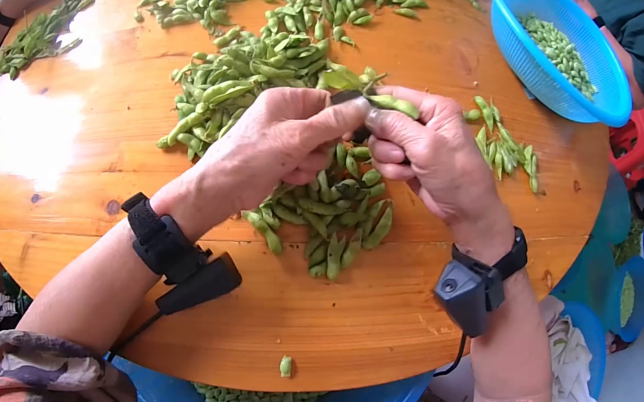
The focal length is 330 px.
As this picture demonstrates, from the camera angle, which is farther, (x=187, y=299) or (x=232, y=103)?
(x=232, y=103)

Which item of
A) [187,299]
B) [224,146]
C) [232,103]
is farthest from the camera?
[232,103]

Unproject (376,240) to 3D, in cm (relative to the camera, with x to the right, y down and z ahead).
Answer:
(5.0, 3.6, 30.2)

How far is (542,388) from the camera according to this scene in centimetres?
23.5

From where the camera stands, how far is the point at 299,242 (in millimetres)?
297

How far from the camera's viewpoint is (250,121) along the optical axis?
0.221 meters

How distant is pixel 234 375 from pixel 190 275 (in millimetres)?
102

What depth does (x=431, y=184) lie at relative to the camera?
218 millimetres

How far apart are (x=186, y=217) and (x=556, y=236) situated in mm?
409

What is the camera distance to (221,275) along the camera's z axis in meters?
0.250

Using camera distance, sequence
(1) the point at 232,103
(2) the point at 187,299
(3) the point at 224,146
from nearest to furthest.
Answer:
(3) the point at 224,146 → (2) the point at 187,299 → (1) the point at 232,103

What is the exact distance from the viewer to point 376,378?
273 mm

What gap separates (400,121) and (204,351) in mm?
247

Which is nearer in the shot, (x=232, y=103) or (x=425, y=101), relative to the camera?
(x=425, y=101)

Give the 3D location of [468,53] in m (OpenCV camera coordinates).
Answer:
(0.210, -0.204, 0.399)

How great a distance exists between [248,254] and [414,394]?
9.13 inches

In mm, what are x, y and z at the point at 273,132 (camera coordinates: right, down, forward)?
(-32, -45, 216)

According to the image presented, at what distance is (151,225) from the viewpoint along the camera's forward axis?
20.5 centimetres

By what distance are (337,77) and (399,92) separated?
4.9cm

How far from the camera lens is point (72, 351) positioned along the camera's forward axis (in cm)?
17.7

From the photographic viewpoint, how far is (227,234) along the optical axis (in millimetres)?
290

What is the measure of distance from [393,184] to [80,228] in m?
0.318
